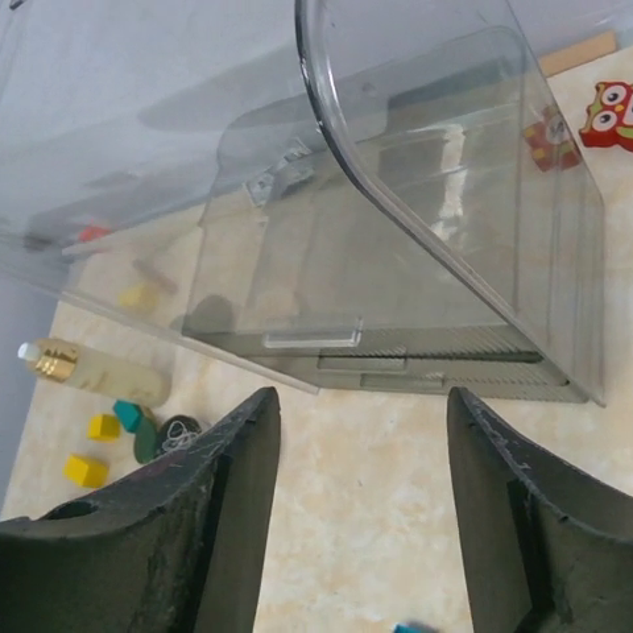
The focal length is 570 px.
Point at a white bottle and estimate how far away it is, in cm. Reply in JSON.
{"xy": [62, 361], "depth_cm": 54.3}
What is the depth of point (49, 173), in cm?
26.1
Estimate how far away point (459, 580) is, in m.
0.393
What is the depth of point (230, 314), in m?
0.348
